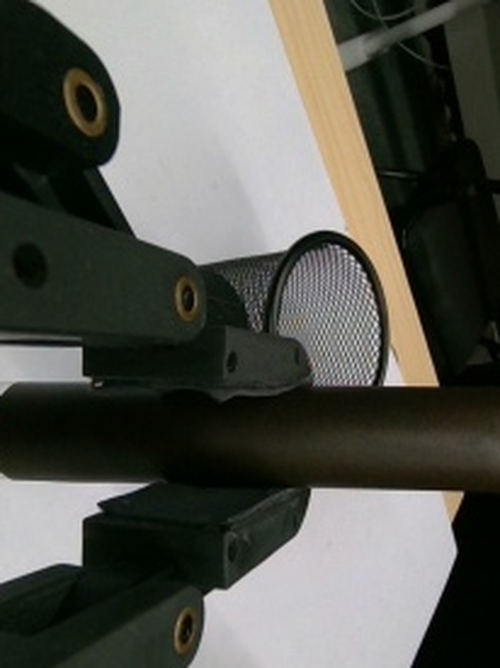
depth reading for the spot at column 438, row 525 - 524 millimeters
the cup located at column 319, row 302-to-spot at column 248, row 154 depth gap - 61 millimeters
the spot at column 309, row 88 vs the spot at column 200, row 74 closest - The spot at column 200, row 74
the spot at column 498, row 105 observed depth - 1439 millimeters
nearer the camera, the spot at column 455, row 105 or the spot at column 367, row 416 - The spot at column 367, row 416
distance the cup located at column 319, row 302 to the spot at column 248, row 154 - 117 millimeters
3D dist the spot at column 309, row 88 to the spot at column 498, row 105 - 1260 millimeters
